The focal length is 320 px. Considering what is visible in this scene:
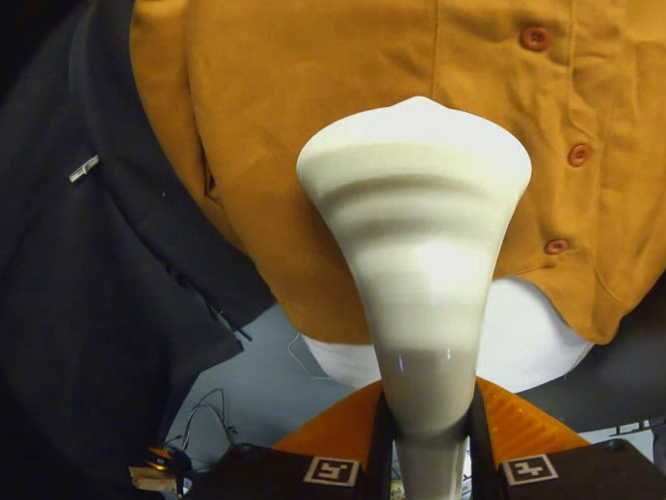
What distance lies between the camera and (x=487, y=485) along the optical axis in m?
0.054

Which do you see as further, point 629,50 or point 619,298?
point 619,298

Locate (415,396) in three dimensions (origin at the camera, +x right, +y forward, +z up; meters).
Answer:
(0.027, 0.104, -0.063)

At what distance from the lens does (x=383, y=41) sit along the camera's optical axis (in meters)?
0.120

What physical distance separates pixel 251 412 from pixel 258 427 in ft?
0.346

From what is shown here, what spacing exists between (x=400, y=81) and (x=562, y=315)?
25.5cm

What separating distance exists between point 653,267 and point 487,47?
0.781ft

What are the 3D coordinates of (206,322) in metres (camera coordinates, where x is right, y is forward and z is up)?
(-0.619, 1.374, -0.374)

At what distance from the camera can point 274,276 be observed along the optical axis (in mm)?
249

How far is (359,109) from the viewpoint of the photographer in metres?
0.151

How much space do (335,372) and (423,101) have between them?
14.58 inches

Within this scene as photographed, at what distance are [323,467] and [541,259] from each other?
21.3 cm

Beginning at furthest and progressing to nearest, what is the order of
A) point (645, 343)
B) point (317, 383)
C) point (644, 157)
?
point (317, 383)
point (645, 343)
point (644, 157)

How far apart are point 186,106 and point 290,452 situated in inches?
8.00

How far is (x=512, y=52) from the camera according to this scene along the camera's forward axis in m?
0.105

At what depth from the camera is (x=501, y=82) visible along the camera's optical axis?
12.0 centimetres

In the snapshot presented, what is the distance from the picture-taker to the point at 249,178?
0.183m

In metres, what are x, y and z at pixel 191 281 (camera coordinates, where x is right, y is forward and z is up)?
(-0.568, 1.145, -0.133)

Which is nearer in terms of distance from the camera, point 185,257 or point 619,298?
point 619,298

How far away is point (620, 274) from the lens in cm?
17.7

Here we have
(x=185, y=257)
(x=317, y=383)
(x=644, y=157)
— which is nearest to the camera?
(x=644, y=157)

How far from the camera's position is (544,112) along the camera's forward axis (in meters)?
0.123
